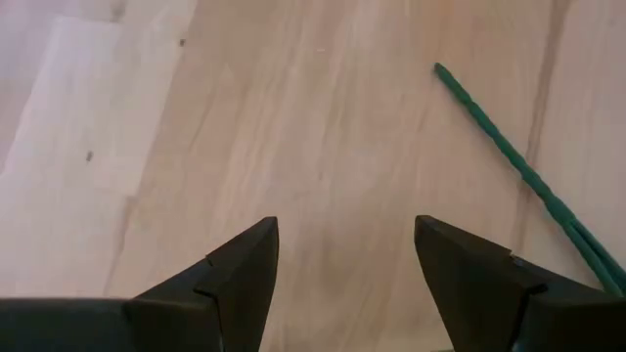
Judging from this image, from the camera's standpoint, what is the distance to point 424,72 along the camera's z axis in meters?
0.156

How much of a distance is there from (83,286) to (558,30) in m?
0.269

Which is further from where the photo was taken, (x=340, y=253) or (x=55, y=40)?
(x=55, y=40)

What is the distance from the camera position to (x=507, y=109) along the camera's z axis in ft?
0.482

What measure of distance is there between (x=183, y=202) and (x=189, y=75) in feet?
0.232

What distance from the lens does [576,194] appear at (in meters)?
0.136

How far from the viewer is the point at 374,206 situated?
149 mm

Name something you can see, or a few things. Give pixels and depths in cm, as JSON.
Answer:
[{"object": "green stem", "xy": [518, 167], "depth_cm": 13.9}]

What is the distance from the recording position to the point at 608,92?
141 millimetres

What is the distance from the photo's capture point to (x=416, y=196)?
0.481ft

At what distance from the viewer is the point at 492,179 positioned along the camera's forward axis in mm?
143

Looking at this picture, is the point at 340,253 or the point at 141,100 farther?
the point at 141,100

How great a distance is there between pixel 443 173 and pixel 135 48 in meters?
0.184

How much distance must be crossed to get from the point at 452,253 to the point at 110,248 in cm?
16.7

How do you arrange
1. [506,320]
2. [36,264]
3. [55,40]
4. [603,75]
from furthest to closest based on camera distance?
[55,40], [36,264], [603,75], [506,320]

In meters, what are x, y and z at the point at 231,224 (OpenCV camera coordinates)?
(-0.042, 0.023, 0.158)

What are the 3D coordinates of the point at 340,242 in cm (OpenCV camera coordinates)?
(1.2, 2.9, 14.8)

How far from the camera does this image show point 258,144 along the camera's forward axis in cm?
16.2
